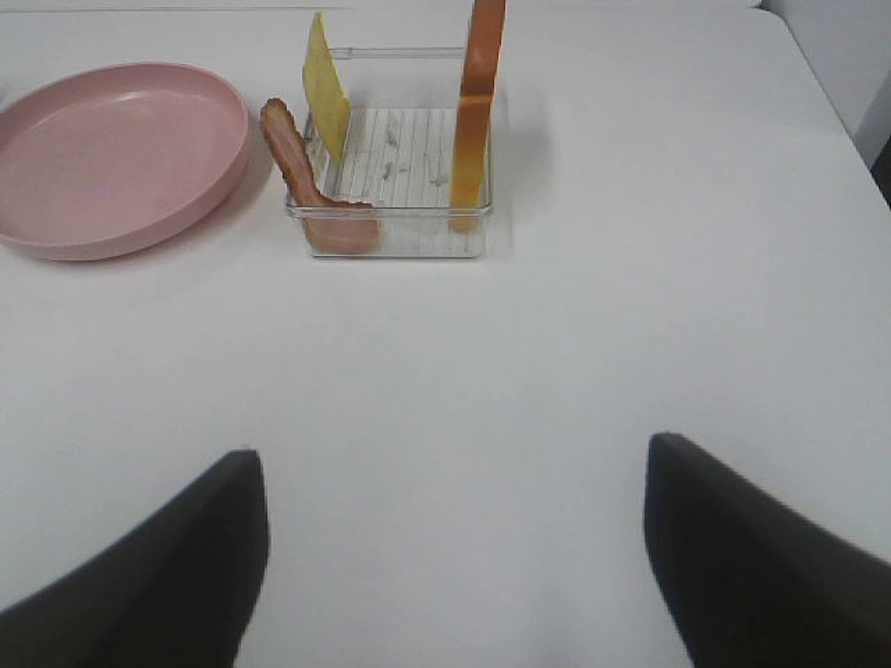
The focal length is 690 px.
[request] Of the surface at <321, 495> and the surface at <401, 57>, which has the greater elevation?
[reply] the surface at <401, 57>
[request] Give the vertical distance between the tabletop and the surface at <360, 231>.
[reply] approx. 2.5 centimeters
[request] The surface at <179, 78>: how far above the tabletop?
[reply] approx. 2.3 centimeters
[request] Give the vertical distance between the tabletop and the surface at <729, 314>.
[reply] approx. 0.0 centimeters
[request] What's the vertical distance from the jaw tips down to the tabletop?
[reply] approx. 22.9 centimeters
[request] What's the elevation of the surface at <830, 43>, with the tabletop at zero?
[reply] approx. 2.7 centimeters
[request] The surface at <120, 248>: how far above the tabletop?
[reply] approx. 1.7 centimeters
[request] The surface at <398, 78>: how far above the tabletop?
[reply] approx. 2.5 centimeters
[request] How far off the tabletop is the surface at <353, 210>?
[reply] approx. 4.2 centimeters
